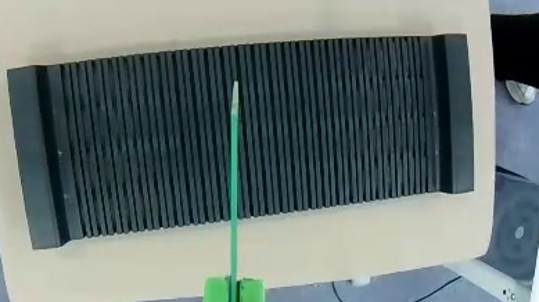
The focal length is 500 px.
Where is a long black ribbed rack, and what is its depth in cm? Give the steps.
Pixel: (352, 119)
Endpoints: (235, 46), (254, 216)
Size in the image = sqrt((254 - 235)**2 + (216 - 46)**2) = 171 px
True size ~ 17.4 cm
Depth = focal length * true size / size in the image = 500 * 17.4 / 171 = 50.9 cm
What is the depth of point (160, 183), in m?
0.493
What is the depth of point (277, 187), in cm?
51.1
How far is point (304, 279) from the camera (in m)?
0.551
